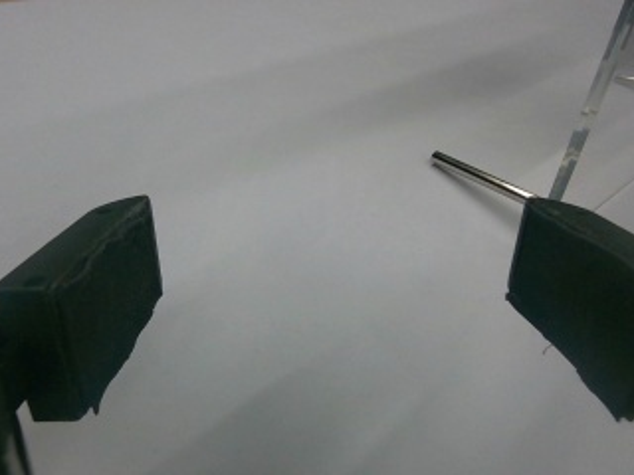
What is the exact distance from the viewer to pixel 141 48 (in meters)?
0.28

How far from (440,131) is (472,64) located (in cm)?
11.4

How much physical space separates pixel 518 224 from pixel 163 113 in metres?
0.18

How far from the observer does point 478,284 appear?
165 mm

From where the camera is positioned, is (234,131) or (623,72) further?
(623,72)

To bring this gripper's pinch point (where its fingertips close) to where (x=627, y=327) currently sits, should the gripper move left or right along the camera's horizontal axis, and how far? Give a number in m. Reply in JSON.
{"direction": "right", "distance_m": 0.048}

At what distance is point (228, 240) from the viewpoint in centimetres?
16.6

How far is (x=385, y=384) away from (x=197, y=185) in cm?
11.5

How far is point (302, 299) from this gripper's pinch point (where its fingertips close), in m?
0.05

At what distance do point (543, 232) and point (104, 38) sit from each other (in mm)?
302

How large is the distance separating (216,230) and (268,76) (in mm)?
141

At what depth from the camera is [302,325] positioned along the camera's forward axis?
14.2 centimetres

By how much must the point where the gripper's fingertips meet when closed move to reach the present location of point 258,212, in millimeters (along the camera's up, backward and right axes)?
(6, -71, -27)

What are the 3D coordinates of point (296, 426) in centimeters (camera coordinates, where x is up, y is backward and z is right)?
(-5.2, -11.8, -0.6)

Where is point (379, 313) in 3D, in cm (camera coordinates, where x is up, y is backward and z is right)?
(-2.6, -15.0, 2.2)

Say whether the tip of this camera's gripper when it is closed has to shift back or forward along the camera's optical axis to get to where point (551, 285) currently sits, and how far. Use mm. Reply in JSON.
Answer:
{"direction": "back", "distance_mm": 21}

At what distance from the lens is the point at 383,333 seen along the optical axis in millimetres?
144

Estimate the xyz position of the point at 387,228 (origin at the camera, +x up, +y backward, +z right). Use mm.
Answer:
(4, -182, 29)

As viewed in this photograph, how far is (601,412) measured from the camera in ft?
0.43

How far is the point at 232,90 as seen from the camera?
0.827 feet

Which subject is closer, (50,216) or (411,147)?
(50,216)

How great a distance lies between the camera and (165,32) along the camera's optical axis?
0.30m

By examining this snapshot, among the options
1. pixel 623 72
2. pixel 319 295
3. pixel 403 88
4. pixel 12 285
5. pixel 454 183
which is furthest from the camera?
pixel 623 72

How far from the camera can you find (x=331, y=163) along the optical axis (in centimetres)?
21.1

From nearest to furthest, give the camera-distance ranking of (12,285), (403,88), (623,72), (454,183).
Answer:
(12,285)
(454,183)
(403,88)
(623,72)

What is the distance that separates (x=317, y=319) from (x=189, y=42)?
0.24 metres

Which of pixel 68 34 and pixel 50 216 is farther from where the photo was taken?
pixel 68 34
